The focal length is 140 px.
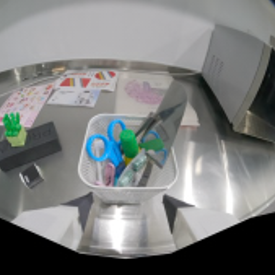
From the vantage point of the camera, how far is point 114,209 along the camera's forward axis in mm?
204

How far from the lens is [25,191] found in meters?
0.185

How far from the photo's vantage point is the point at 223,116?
418mm

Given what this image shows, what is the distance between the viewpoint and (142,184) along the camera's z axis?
186mm

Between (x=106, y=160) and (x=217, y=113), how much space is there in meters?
0.413

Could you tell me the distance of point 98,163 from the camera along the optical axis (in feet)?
0.563

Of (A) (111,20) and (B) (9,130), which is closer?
(B) (9,130)

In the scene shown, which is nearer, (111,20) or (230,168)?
(230,168)

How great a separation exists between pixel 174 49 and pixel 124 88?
0.957 ft

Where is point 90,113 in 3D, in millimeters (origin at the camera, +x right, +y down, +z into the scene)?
(-118, -61, 341)

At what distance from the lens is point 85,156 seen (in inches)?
5.55

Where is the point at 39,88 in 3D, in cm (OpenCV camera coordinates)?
(-34.2, -17.1, 39.4)

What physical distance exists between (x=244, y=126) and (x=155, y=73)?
0.399 metres

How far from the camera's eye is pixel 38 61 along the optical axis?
0.467 metres

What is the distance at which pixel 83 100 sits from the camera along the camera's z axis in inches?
14.43

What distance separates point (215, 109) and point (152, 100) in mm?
232

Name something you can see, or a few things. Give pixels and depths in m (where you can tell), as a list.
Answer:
- black box (28, 145): 0.210 m
- green toy (15, 127): 0.180 m
- steel table (220, 179): 0.260 m
- white mesh basket (129, 182)
- dark-fronted microwave-like appliance (261, 95)

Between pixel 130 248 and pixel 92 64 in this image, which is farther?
pixel 92 64
